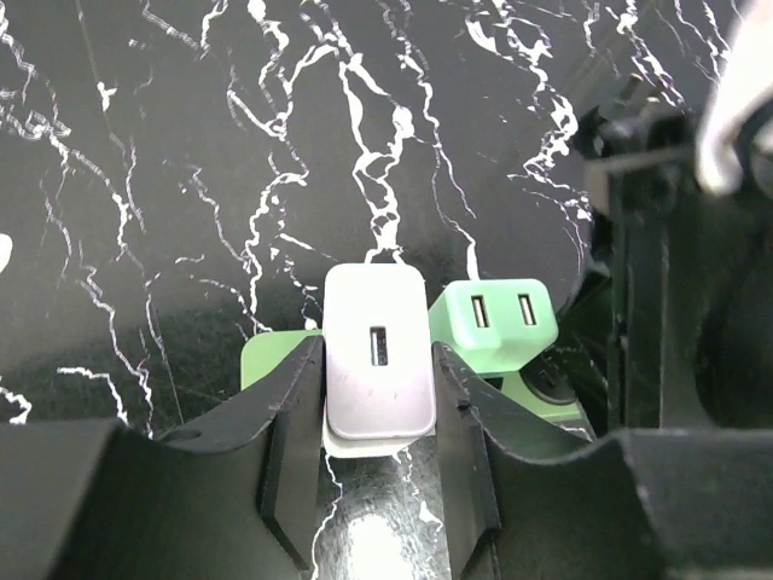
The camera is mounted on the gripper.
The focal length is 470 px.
(1) Consider the white plug near (377, 393). Is the mint-green plug near (501, 324) to its right or its left in the image?
Solution: right
(2) Given a 6 centimeters finger opening, is the white plug near (377, 393) too wide?
Solution: nope
